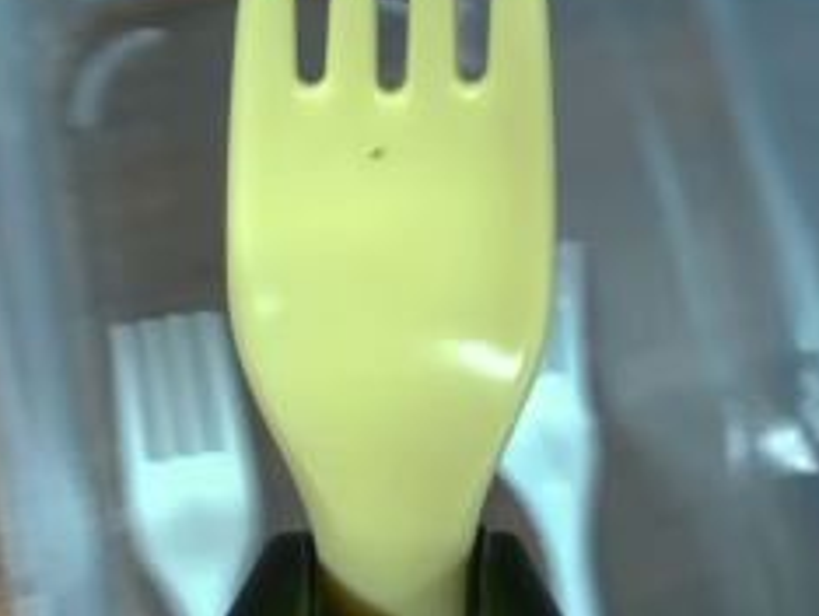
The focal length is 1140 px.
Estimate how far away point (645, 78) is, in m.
0.309
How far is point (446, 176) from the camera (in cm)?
9.9
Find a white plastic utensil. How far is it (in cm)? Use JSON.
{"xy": [554, 435], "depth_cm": 27.4}
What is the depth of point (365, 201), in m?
0.099
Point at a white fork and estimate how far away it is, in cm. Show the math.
Pixel: (180, 418)
Edges: (128, 497), (256, 483)
Size in the image = √((256 − 128)² + (497 − 483)²) = 129 px
True size ≈ 2.9 cm
Depth = focal length × true size ÷ size in the image = 1140 × 2.9 ÷ 129 = 25.6 cm
